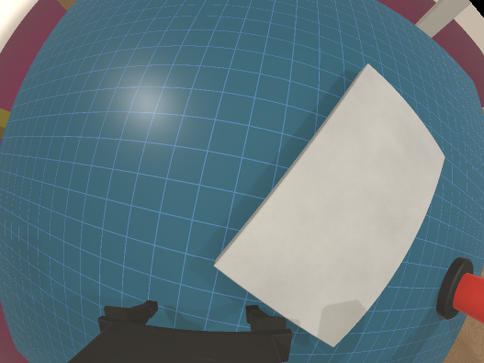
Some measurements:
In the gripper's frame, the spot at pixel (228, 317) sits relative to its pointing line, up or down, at 15 mm down.
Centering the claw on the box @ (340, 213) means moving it 100 mm right and 73 mm up.
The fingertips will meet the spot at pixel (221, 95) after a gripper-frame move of 16 mm right, 171 mm up and 5 mm forward.
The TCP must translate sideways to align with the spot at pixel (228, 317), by 21 mm right.
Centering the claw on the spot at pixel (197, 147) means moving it 3 mm left and 124 mm up.
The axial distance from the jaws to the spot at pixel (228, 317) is 14 mm.
